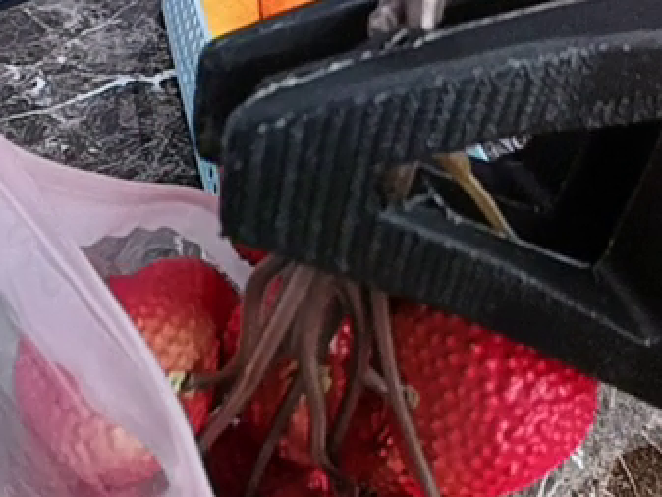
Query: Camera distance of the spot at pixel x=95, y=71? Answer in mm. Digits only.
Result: 513
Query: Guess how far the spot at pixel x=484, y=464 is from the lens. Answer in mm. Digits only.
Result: 97
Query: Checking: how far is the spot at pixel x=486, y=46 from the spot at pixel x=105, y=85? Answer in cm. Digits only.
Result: 49.8
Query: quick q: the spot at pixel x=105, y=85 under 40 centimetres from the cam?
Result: No.
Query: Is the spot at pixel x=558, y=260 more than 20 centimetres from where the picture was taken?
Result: No.
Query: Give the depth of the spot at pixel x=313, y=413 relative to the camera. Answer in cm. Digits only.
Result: 10.0
